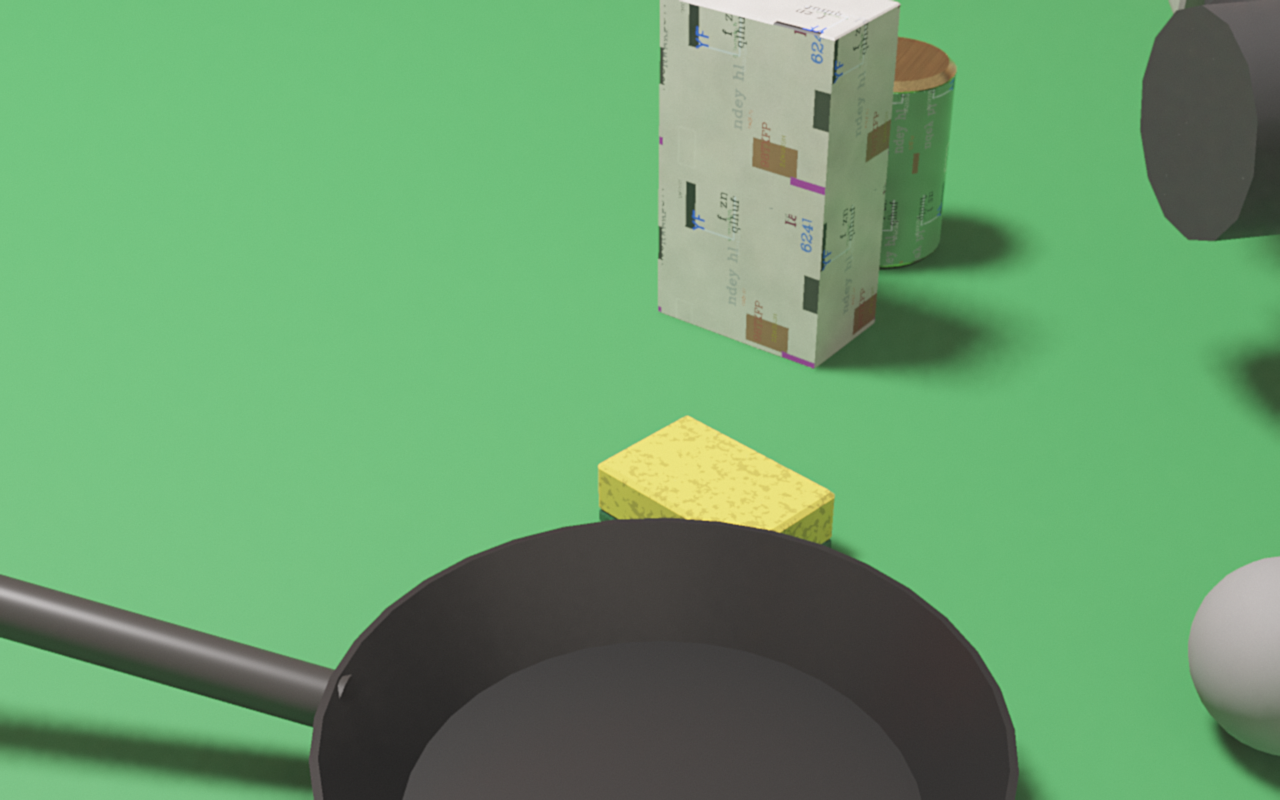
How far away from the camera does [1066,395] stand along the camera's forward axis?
2.898 feet

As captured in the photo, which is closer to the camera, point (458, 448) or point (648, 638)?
point (648, 638)

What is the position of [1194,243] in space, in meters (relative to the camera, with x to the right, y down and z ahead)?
(0.313, -0.088, 1.021)

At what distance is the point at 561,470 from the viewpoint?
82.8 centimetres

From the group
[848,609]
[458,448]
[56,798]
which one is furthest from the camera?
[458,448]

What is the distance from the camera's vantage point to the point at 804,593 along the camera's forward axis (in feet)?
2.314

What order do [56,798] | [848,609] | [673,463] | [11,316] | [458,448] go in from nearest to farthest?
[56,798], [848,609], [673,463], [458,448], [11,316]

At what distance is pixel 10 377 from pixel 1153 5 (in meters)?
0.876

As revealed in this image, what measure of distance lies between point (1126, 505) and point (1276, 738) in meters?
0.180

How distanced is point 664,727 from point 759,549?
8.2cm

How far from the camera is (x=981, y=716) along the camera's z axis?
633mm

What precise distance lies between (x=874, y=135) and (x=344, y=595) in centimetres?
33.8

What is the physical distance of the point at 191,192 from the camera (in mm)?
1074

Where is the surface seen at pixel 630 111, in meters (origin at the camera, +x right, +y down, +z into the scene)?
(-0.006, -0.188, 1.178)

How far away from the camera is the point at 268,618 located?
73.7 centimetres

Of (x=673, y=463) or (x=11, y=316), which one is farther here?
(x=11, y=316)

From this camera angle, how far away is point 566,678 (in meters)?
0.700

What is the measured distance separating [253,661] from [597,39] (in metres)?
0.744

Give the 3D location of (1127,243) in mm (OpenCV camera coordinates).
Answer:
(275, -88, 1020)

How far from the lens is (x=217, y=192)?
107.4cm

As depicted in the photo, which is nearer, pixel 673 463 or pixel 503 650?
pixel 503 650

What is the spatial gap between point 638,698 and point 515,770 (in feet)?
0.195

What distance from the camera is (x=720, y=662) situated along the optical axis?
0.708 m
